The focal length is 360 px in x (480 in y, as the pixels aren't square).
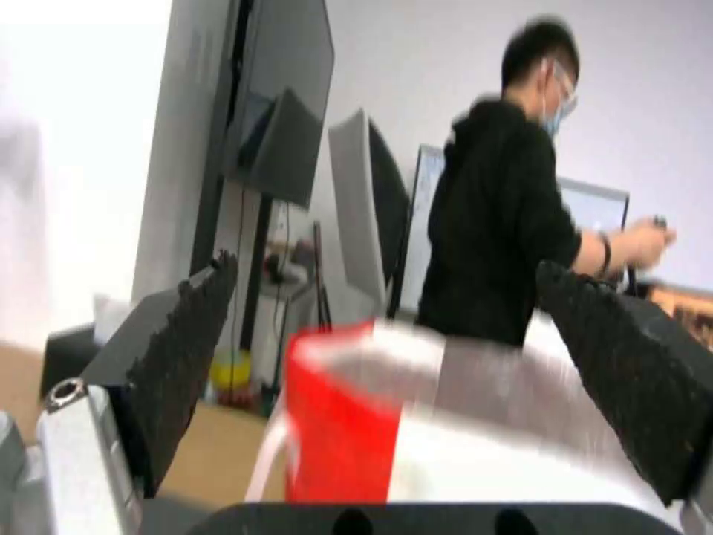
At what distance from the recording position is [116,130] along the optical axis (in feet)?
2.66

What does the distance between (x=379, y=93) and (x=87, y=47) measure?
209.7 cm

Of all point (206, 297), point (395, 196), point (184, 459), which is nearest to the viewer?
point (206, 297)

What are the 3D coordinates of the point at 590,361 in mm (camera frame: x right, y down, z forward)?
(66, 20, 101)

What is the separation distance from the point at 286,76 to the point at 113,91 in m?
0.42

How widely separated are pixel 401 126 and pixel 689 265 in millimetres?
2188

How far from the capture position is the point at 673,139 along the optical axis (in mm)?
2523

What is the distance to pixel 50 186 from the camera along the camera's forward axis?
0.82m

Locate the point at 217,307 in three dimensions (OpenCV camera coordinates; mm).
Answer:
(-43, 9, 110)

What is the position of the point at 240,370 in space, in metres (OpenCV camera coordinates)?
(-0.358, 0.240, 1.113)

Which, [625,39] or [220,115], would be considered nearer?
[220,115]

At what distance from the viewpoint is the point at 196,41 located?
2.927 feet

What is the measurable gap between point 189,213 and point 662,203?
3074 mm

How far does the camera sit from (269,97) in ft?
3.02

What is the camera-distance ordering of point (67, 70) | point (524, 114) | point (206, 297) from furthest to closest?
1. point (524, 114)
2. point (67, 70)
3. point (206, 297)

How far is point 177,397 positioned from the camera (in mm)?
87

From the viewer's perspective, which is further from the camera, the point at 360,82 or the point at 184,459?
the point at 360,82

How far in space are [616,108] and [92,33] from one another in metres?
3.01

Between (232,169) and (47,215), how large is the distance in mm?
441

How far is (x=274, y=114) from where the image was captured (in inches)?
38.69

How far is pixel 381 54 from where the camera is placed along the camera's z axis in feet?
8.68

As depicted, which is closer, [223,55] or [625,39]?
[223,55]

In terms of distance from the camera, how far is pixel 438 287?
1052 millimetres
